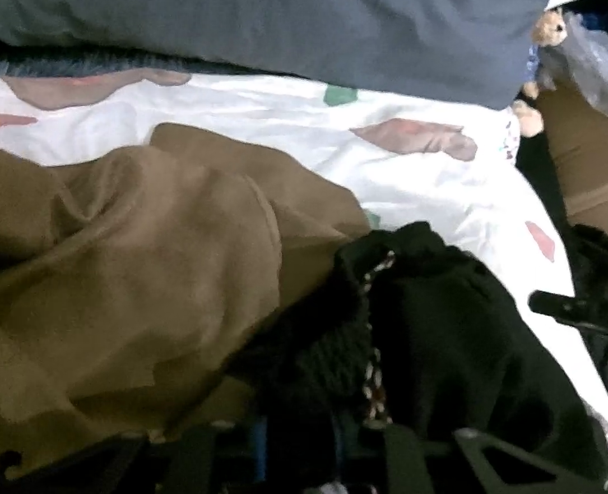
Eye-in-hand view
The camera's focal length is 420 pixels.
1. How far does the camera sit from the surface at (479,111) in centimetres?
49.4
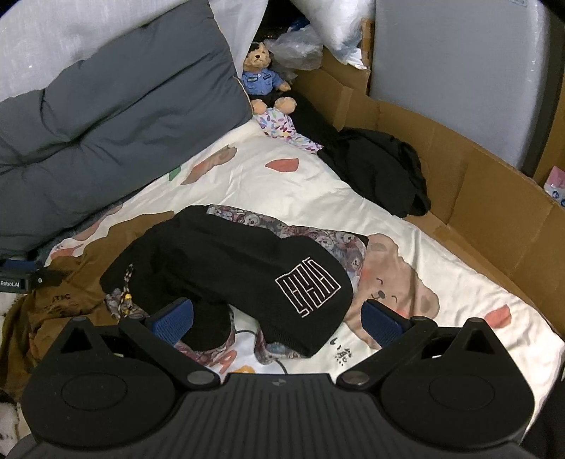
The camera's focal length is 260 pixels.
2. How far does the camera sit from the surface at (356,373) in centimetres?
5.8
